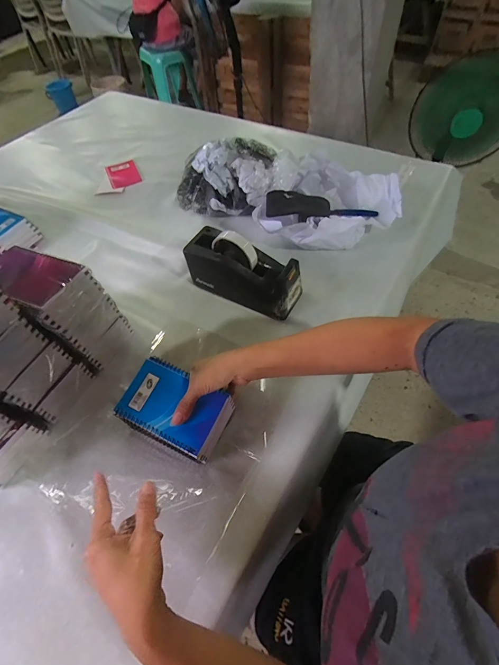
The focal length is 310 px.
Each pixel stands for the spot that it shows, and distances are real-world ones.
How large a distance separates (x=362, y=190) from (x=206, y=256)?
0.394 meters

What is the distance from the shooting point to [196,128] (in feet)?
3.052

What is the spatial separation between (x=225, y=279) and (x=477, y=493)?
0.428 m

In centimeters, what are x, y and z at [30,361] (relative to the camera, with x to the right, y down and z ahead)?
(-28.4, 3.7, 40.3)

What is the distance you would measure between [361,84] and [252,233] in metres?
0.926

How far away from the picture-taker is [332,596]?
24.7cm

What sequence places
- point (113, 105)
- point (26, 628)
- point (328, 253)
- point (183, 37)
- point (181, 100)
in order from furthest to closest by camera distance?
1. point (181, 100)
2. point (183, 37)
3. point (113, 105)
4. point (328, 253)
5. point (26, 628)

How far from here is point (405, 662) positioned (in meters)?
0.181

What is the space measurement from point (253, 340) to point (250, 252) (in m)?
0.146

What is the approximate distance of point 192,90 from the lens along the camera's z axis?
210.0cm

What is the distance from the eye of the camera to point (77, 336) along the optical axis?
17.54 inches

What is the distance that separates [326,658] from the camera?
8.79 inches

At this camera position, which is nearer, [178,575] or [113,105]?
[178,575]

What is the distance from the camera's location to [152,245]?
668 millimetres

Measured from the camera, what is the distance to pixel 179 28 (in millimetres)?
1823

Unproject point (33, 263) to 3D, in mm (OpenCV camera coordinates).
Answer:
(-298, -95, 427)

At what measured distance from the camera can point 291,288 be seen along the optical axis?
51.0 cm

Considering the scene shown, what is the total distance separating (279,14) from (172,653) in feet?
7.352

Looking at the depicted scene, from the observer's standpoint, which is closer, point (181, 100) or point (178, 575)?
point (178, 575)

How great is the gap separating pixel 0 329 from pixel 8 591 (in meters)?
0.304

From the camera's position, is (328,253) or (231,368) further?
(328,253)

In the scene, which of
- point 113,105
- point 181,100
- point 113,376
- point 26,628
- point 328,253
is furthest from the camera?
point 181,100

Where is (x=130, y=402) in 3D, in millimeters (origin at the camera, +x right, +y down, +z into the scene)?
(-160, 93, 417)
